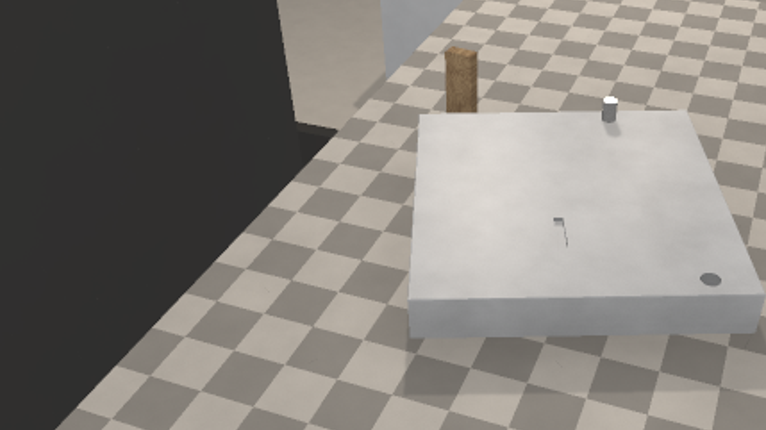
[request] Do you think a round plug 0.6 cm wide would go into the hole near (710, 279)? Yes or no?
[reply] Yes.
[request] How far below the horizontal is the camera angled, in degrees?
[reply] 36 deg.
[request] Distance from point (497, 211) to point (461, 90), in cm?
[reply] 17.8 cm.
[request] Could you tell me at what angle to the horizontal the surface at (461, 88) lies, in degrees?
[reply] 90 deg.
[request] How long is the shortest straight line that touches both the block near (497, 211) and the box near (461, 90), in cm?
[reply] 4.3 cm.
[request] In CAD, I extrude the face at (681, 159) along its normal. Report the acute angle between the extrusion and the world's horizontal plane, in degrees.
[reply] 90 deg.
